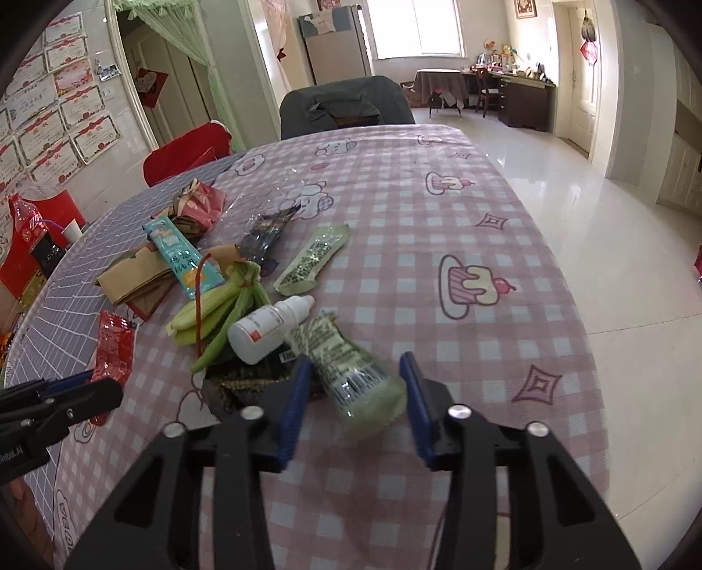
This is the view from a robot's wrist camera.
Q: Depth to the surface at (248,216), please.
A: 28.0 cm from the camera.
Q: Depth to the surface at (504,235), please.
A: 19.0 cm from the camera.
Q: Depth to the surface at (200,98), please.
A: 147.9 cm from the camera.
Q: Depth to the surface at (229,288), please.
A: 16.3 cm from the camera.
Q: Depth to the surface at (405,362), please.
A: 11.1 cm from the camera.
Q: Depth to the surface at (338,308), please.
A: 17.1 cm from the camera.
